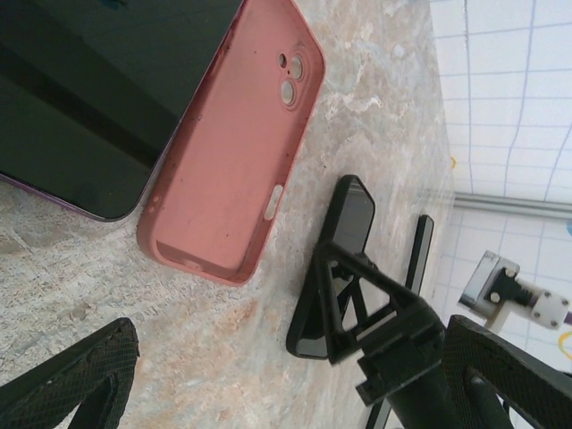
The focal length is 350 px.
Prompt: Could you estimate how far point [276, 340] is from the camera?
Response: 24.3 cm

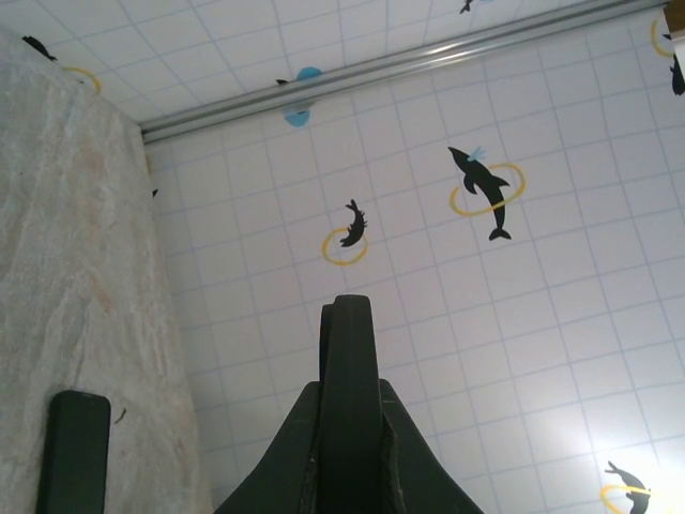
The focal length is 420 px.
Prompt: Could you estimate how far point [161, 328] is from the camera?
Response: 62.3 cm

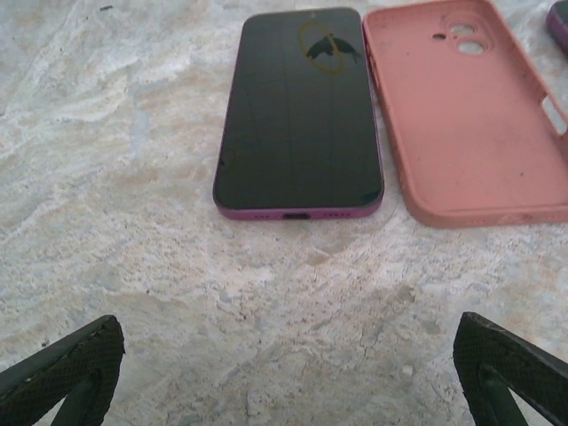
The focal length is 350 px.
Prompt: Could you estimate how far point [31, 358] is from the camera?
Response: 7.0 cm

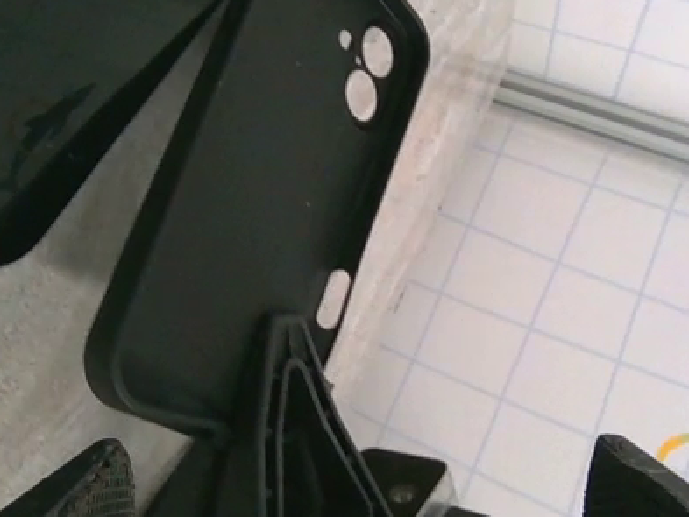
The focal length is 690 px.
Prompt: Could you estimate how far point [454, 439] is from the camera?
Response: 62.2 cm

